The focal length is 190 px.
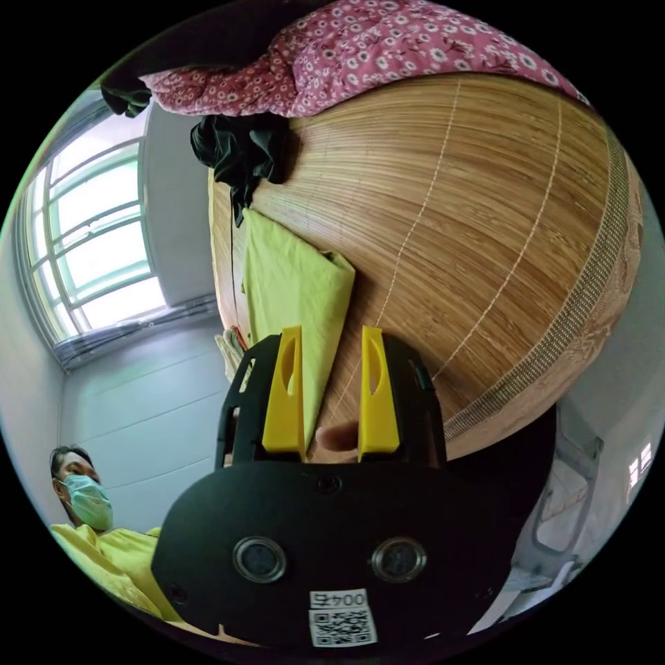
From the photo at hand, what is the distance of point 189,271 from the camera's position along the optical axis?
1.495 m

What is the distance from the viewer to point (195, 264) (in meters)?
1.488

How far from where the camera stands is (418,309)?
4.48 inches

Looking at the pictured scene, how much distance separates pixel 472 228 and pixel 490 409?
101mm

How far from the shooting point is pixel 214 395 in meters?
1.502

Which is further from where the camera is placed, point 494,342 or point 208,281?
point 208,281

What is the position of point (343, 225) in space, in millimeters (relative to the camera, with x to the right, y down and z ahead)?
(8, -96, 148)

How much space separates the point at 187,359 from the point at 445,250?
2228 millimetres

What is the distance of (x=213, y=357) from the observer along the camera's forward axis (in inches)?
68.57

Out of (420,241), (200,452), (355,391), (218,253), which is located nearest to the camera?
(420,241)

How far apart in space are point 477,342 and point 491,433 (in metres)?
0.065

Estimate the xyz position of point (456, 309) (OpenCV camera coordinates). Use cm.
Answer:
(6.7, -1.6, 9.4)

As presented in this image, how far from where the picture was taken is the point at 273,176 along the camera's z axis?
0.199 m

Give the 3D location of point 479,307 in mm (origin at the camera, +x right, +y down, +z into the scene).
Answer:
(75, -16, 83)

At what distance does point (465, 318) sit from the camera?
0.091 meters

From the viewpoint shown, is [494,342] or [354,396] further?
[354,396]

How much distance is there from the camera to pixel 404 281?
0.117m

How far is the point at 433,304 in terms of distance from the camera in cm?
10.5

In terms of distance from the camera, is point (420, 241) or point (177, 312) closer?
point (420, 241)

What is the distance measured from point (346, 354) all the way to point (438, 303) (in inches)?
4.15

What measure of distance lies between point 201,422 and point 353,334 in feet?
5.778

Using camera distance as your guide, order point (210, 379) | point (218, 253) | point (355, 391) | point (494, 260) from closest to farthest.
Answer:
point (494, 260)
point (355, 391)
point (218, 253)
point (210, 379)

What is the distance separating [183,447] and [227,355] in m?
1.148
